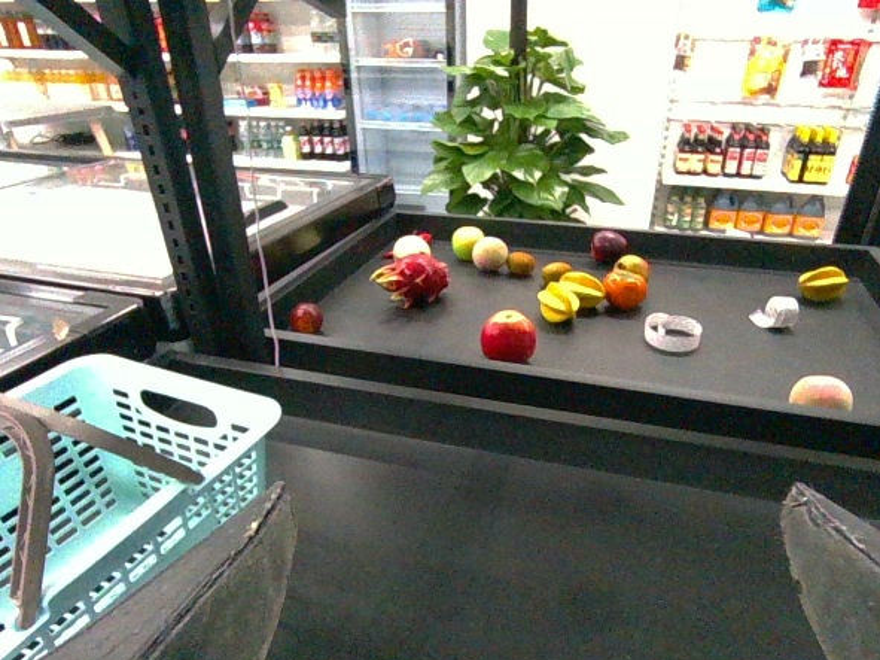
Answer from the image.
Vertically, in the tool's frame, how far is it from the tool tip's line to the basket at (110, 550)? 9.5 in down.
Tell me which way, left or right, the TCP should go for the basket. Left.
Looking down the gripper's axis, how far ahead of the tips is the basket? Approx. 8.2 in.
